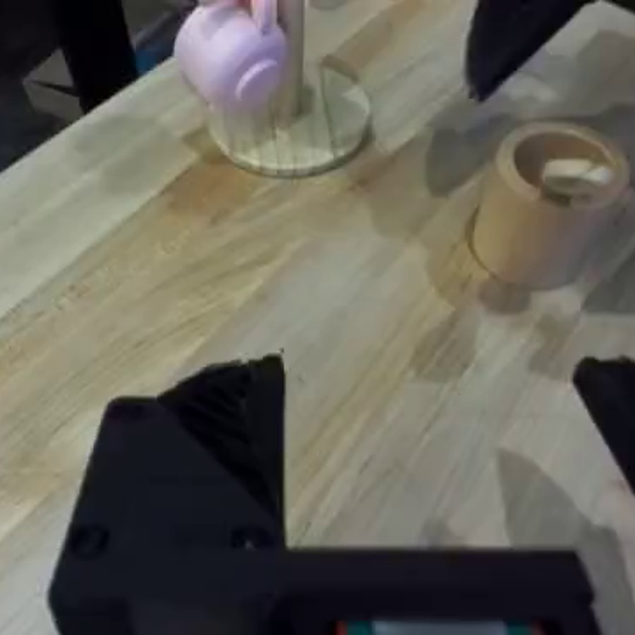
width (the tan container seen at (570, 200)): 55 mm.
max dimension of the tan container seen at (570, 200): 80 mm.
